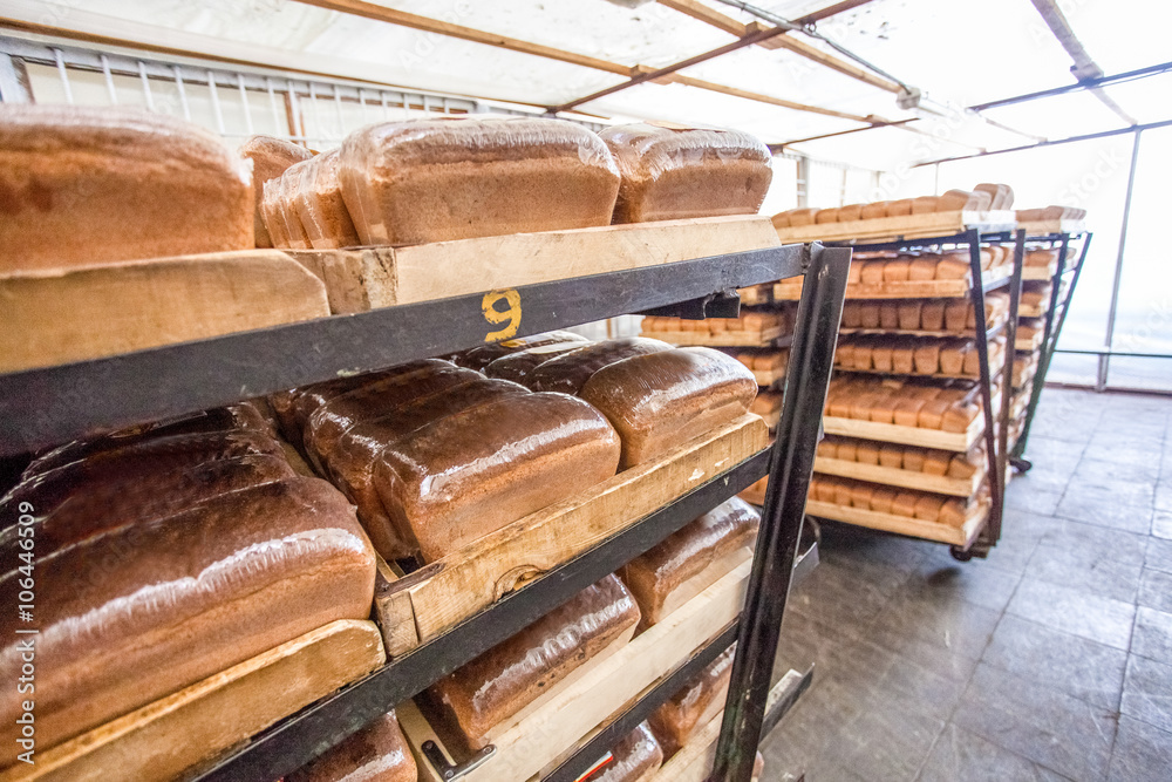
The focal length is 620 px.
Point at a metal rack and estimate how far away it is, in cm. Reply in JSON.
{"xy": [982, 349], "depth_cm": 247.4}
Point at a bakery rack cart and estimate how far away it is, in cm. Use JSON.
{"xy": [986, 379], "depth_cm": 251.3}
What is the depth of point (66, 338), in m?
0.777
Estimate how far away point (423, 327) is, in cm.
90.9
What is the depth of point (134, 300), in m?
0.795
